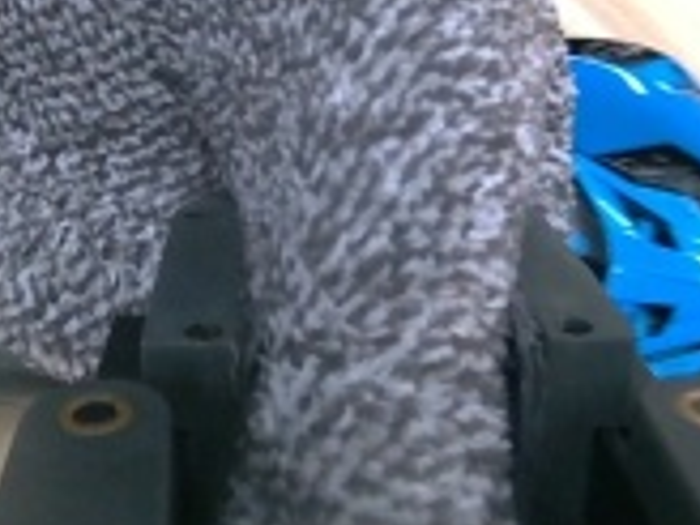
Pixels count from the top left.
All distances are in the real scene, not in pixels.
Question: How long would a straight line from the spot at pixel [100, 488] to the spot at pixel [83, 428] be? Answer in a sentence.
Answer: Measured in 3D, the distance from the spot at pixel [100, 488] to the spot at pixel [83, 428] is 0.3 in.

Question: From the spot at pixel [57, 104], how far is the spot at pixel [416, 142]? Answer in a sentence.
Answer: The direct distance between the spot at pixel [57, 104] and the spot at pixel [416, 142] works out to 1.5 in.

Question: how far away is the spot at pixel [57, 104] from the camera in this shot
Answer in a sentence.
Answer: The z-distance from the camera to the spot at pixel [57, 104] is 3.6 in.

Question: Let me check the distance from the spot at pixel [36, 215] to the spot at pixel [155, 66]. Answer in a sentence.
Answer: The distance separating the spot at pixel [36, 215] and the spot at pixel [155, 66] is roughly 0.8 in.

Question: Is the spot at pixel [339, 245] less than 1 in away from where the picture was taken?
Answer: no

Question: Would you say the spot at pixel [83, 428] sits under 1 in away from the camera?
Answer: no

